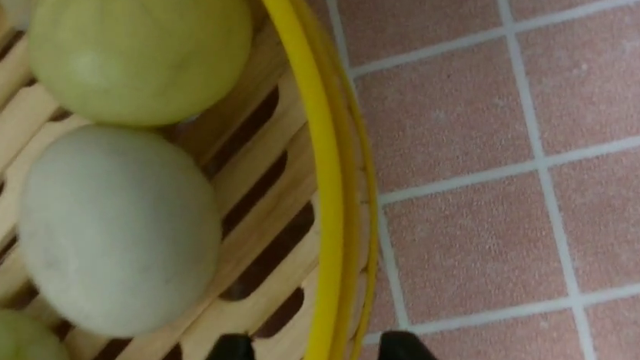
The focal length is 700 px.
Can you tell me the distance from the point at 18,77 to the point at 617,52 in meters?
0.177

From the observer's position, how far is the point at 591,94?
200 millimetres

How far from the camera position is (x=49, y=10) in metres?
0.166

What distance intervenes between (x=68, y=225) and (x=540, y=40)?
138 mm

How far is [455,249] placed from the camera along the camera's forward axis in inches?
7.96

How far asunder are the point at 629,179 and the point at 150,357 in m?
0.147

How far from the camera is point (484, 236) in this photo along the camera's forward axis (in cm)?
20.1

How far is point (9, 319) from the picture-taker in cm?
20.4

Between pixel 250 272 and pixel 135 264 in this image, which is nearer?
pixel 135 264

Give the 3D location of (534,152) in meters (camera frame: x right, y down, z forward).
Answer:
(0.061, -0.008, 0.201)

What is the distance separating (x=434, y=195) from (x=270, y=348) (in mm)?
65

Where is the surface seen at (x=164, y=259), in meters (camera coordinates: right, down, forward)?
(-0.037, 0.019, 0.164)

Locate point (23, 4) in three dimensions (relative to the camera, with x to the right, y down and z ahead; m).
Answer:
(-0.088, -0.052, 0.207)

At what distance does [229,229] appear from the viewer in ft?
0.679

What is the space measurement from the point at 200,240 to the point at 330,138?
0.048 m

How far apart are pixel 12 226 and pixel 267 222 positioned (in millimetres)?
80

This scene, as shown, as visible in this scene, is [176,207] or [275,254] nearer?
[176,207]

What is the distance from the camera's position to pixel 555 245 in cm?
19.9

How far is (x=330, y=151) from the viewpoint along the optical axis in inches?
5.72

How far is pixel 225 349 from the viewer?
106 millimetres
